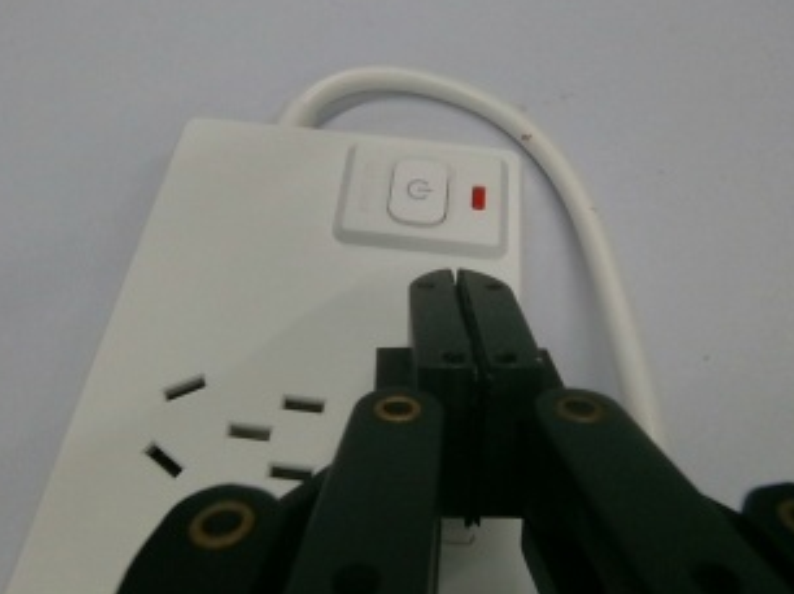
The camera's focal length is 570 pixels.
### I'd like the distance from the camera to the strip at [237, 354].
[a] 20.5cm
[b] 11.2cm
b

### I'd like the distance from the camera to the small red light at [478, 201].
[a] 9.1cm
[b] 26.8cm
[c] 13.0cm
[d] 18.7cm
c

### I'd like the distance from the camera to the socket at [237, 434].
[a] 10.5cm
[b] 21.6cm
a

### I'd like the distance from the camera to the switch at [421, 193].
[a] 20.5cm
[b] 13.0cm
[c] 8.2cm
b

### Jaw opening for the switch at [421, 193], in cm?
1.2cm

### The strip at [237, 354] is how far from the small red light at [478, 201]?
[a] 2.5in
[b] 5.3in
a

